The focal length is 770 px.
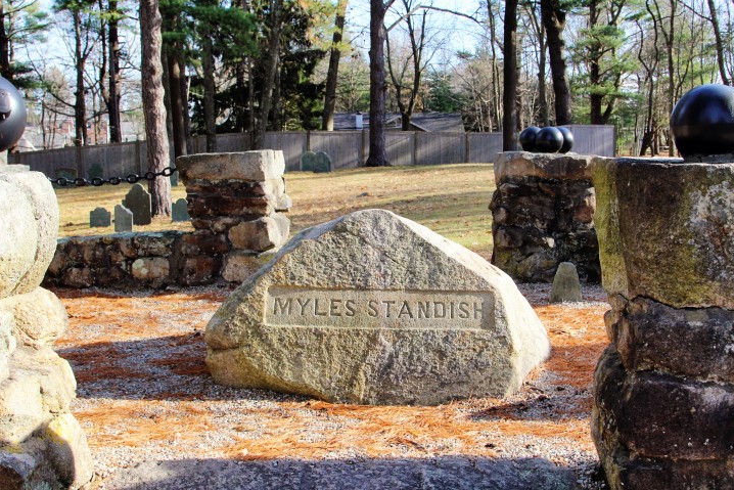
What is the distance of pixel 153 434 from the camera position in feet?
12.6

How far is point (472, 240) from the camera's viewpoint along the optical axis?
34.9ft

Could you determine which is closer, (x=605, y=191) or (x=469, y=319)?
(x=605, y=191)

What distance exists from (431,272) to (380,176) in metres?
17.0

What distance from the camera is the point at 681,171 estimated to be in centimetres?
256

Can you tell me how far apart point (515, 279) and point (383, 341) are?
4106 millimetres

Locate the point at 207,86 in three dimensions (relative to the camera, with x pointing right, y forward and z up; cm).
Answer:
(-517, 2487, 512)

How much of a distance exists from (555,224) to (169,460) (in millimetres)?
5658

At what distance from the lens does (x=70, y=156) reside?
2745 cm

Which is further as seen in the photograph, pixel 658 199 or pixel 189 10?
pixel 189 10

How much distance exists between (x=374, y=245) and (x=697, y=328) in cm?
220

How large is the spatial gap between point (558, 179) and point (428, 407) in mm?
4417

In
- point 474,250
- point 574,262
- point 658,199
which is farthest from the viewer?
point 474,250

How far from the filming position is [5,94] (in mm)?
2910

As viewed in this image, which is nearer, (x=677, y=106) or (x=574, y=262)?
(x=677, y=106)

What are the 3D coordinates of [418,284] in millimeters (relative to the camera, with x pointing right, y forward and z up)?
(299, 4465, -231)

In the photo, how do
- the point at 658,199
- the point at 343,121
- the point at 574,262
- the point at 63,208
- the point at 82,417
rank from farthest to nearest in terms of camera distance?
the point at 343,121 → the point at 63,208 → the point at 574,262 → the point at 82,417 → the point at 658,199

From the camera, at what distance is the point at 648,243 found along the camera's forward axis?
262 centimetres

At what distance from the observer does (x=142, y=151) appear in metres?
27.1

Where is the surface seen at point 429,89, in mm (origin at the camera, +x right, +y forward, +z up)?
(4204, 51493, 10390)

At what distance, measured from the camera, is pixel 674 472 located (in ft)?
8.67

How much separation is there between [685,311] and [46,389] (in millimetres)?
2382

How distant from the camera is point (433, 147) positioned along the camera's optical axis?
29.7 metres
